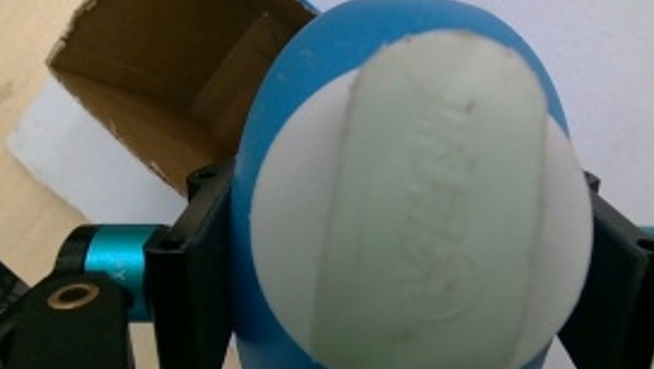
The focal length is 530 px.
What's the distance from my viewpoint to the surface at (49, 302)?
0.069 meters from the camera.
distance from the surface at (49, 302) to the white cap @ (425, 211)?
Approximately 0.050 meters.
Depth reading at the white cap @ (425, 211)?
About 0.062 meters from the camera.
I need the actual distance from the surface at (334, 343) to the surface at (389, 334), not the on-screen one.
It comes to 0.007 meters.
